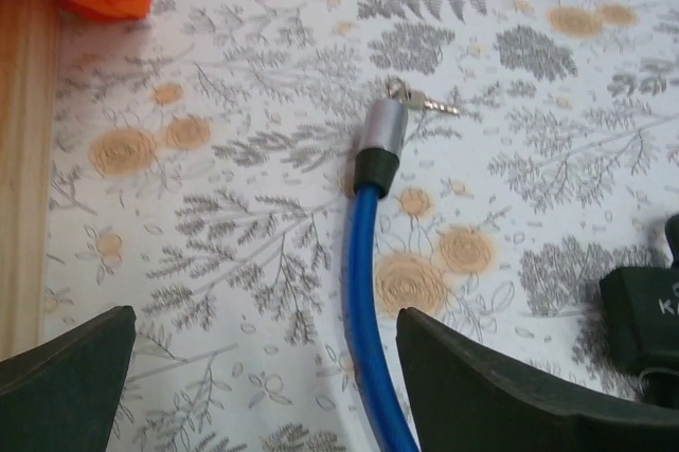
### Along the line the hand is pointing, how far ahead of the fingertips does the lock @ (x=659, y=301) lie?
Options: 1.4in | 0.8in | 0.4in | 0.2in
1.4in

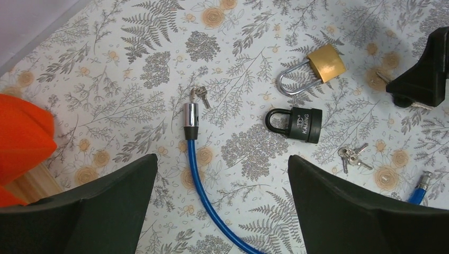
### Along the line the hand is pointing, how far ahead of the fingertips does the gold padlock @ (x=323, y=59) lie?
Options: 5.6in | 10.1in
10.1in

